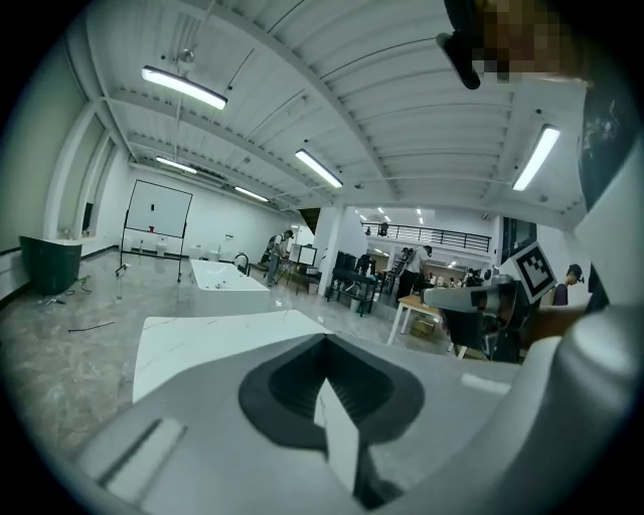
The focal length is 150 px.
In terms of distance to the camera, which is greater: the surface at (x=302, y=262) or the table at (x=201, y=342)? the surface at (x=302, y=262)
